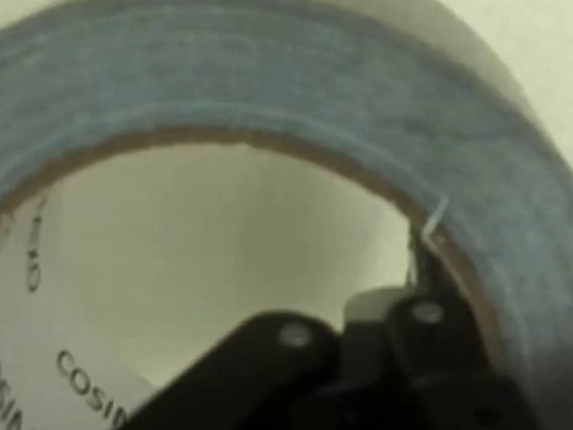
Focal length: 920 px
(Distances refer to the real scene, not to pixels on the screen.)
distance from point (110,95) to point (482,163) is roughly 0.047 meters
Point (513,320) is at a depth of 0.123 meters.
The camera is separated from point (110,95) by 0.112 meters.
Taking point (482,163) as the reference, point (557,52) is farther away by 0.102 meters.
Of point (197,243) and point (98,92), the more distant from the viewpoint is point (197,243).
The camera is separated from point (512,171) by 0.116 meters.
The real-world distance between point (557,52) and point (512,171) is approximately 0.114 meters.
